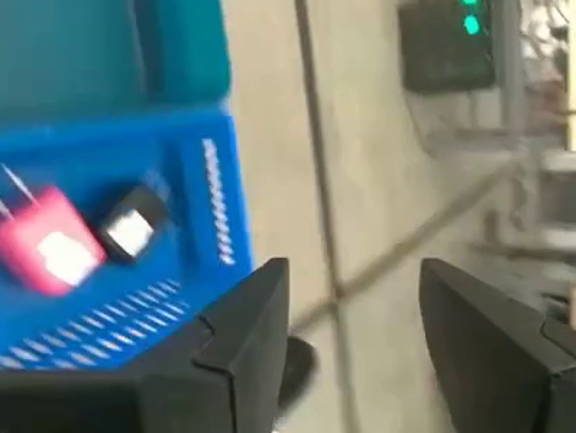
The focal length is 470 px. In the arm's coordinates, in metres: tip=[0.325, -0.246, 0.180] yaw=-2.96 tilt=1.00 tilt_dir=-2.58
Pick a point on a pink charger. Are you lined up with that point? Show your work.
Pink charger: at (47, 248)
Going straight down, the gripper lands at: (29, 226)
Error right in the image ≈ 0.007 m
Error up in the image ≈ -0.010 m
Image right, in the arm's axes = (cos(yaw), sin(yaw)) = (cos(-2.96), sin(-2.96)) = (-0.984, -0.181)
Image up, in the arm's axes = (-sin(yaw), cos(yaw)) = (0.181, -0.984)
Move = error right * image right + error up * image up = 0.007 * (-0.984, -0.181) + (-0.010) * (0.181, -0.984) = (-0.009, 0.009) m
Goal = tip + move = (0.325, -0.246) + (-0.009, 0.009) = (0.316, -0.237) m
Length of the move = sqrt((-0.009)^2 + 0.009^2) = 0.013 m
Lined up (within 0.02 m)? 0.013 < 0.02, so yes
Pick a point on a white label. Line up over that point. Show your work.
White label: at (130, 229)
Going straight down, the gripper lands at: (29, 226)
Error right in the image ≈ 0.051 m
Error up in the image ≈ -0.006 m
Image right, in the arm's axes = (cos(yaw), sin(yaw)) = (cos(-2.96), sin(-2.96)) = (-0.984, -0.181)
Image up, in the arm's axes = (-sin(yaw), cos(yaw)) = (0.181, -0.984)
Move = error right * image right + error up * image up = 0.051 * (-0.984, -0.181) + (-0.006) * (0.181, -0.984) = (-0.051, -0.003) m
Goal = tip + move = (0.325, -0.246) + (-0.051, -0.003) = (0.274, -0.249) m
Length of the move = sqrt((-0.051)^2 + (-0.003)^2) = 0.051 m
Lined up before moving (within 0.02 m)? 0.051 >= 0.02, so no
